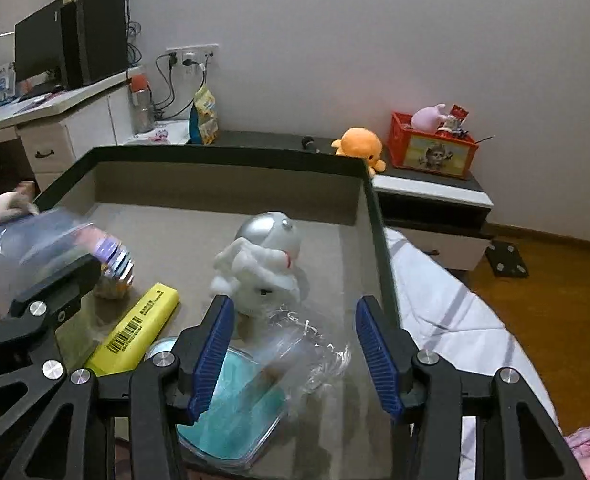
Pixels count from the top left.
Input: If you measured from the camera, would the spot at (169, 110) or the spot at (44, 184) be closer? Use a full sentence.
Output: Of the two, the spot at (169, 110) and the spot at (44, 184), the one nearest the camera is the spot at (44, 184).
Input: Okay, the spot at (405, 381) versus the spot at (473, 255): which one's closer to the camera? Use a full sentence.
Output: Weighing the spot at (405, 381) against the spot at (473, 255) for camera distance, the nearer is the spot at (405, 381).
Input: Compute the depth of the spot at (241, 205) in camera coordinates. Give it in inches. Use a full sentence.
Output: Measured from the camera, the spot at (241, 205) is 10.3 inches away.
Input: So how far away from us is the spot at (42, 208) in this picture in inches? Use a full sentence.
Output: From where the picture was taken, the spot at (42, 208) is about 7.2 inches away.
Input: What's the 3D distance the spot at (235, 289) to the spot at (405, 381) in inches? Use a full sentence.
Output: The straight-line distance between the spot at (235, 289) and the spot at (405, 381) is 4.4 inches.
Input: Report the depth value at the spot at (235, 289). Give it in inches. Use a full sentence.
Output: The estimated depth of the spot at (235, 289) from the camera is 6.3 inches.
